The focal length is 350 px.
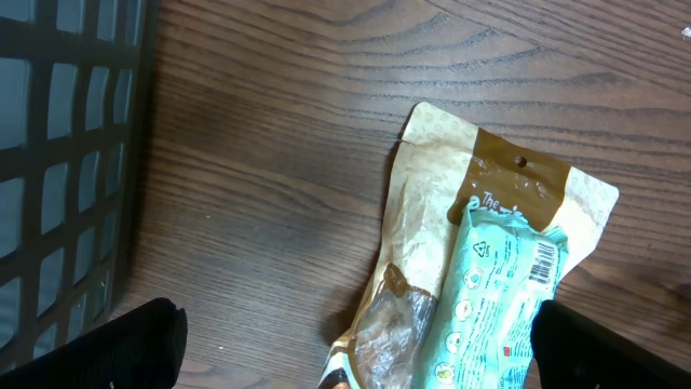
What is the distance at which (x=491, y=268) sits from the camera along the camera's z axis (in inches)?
7.93

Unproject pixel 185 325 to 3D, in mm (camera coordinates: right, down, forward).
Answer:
(-46, 37, 99)

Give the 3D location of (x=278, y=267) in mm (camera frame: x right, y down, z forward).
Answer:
(-49, 51, 247)

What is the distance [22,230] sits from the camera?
0.12 m

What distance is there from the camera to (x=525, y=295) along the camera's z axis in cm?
21.1

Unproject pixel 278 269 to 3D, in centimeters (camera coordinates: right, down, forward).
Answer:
(-4.9, 5.2, 24.8)

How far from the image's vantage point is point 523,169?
0.732 feet

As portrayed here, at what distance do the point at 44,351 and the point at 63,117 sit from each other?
0.342 feet

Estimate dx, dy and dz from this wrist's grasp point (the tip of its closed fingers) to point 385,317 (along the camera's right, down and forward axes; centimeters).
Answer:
(2.5, 4.2, 12.4)

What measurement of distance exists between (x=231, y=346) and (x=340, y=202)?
14.1 centimetres

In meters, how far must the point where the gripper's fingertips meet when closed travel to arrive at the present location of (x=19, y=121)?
0.11

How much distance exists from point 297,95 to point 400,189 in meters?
0.09

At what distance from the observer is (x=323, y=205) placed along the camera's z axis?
9.28 inches

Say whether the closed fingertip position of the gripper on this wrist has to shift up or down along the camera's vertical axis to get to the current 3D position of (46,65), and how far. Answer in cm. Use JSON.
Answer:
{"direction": "up", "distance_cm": 7.5}

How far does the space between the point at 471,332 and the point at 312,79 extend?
0.18m

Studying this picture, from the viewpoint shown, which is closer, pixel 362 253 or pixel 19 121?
pixel 19 121

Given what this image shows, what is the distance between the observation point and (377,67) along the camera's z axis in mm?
212

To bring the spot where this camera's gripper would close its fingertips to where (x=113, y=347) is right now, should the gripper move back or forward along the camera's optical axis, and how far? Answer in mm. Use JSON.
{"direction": "back", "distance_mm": 26}

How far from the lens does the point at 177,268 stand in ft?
0.81

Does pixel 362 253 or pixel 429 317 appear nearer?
pixel 429 317

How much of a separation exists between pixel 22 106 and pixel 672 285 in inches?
15.11

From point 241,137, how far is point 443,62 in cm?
13.3

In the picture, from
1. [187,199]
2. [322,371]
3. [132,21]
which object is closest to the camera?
[132,21]

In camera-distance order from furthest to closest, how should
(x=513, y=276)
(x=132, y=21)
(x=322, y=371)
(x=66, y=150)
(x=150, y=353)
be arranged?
(x=322, y=371) > (x=513, y=276) > (x=132, y=21) > (x=66, y=150) > (x=150, y=353)

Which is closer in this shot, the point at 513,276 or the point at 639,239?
the point at 513,276

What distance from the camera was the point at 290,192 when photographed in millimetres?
233

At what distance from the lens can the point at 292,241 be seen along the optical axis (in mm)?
242
